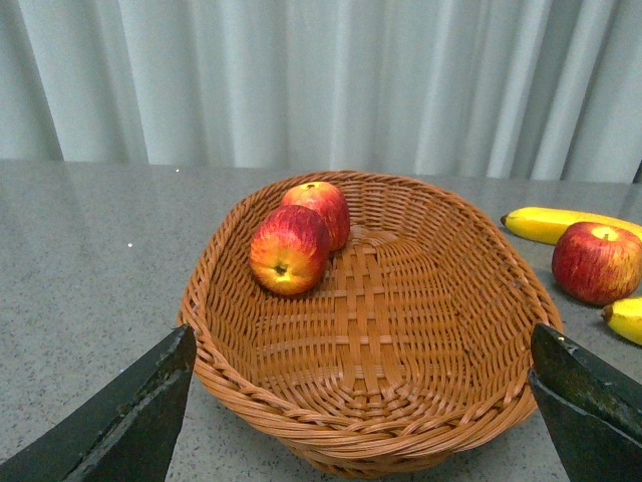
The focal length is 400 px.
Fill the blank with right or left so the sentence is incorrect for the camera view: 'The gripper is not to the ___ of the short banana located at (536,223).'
left
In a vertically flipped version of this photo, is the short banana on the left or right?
right
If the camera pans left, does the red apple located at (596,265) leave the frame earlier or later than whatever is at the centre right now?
earlier
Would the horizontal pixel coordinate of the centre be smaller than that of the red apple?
yes
